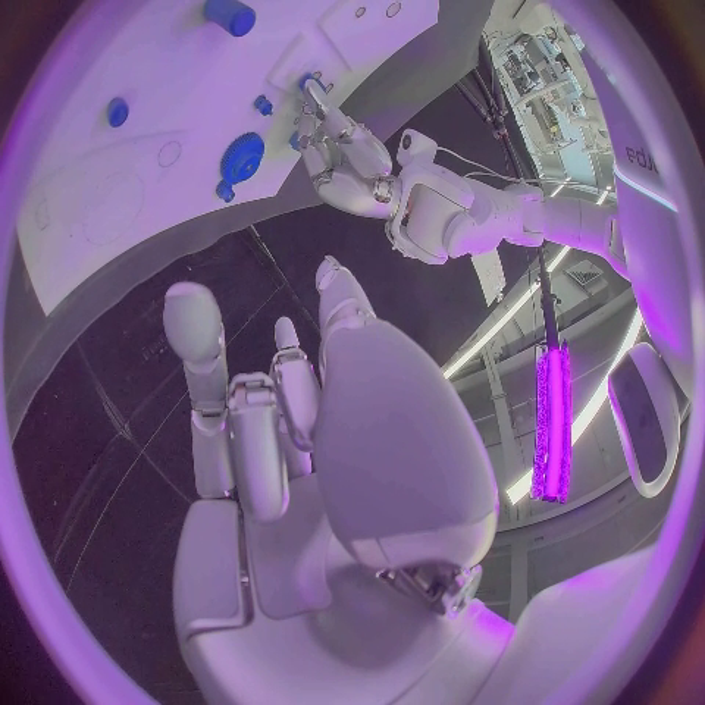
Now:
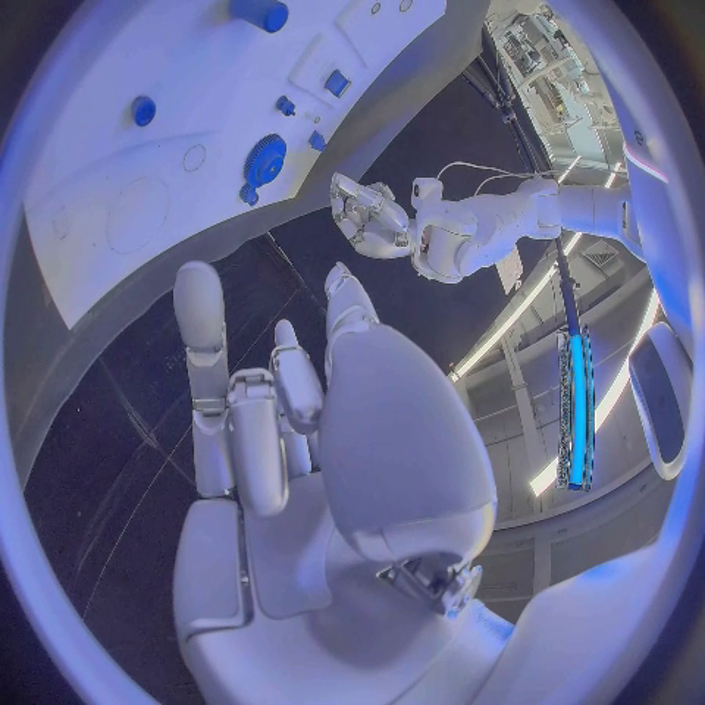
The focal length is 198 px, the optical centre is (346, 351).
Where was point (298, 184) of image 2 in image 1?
[278, 183]
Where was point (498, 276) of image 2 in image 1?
[480, 288]
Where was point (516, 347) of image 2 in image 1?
[496, 358]
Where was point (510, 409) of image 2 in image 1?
[488, 417]
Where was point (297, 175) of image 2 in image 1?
[277, 173]
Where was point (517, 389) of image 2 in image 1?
[496, 399]
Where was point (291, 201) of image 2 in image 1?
[271, 200]
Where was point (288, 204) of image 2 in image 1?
[268, 202]
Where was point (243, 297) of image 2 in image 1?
[223, 291]
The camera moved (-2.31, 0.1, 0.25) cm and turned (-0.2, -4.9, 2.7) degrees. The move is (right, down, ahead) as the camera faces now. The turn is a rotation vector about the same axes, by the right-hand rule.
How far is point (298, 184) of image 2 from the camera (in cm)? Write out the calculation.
In image 1: (278, 183)
Lens distortion: too large to triangulate
Estimated depth ≈ 32.8 cm
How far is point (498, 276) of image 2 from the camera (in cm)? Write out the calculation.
In image 1: (480, 288)
Lens distortion: too large to triangulate
Estimated depth ≈ 97.3 cm
